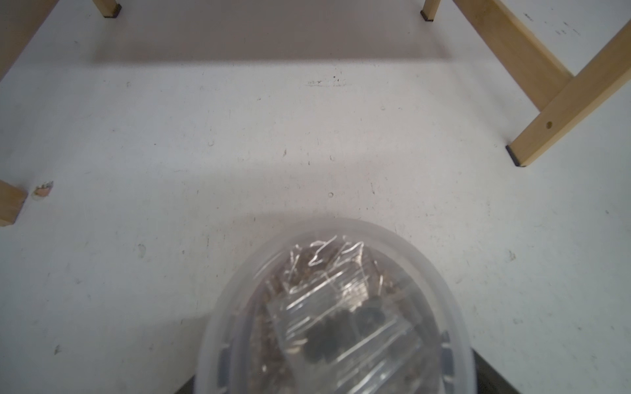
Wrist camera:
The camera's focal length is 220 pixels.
Relative to the camera, pixel 323,82 sits at a depth of 8 in.
The distance between the camera and pixel 246,98 comes out to 7 in.
Relative to the camera, pixel 303,192 sits at a depth of 6 in.
Looking through the camera, pixel 411,16 is about 11 in away.
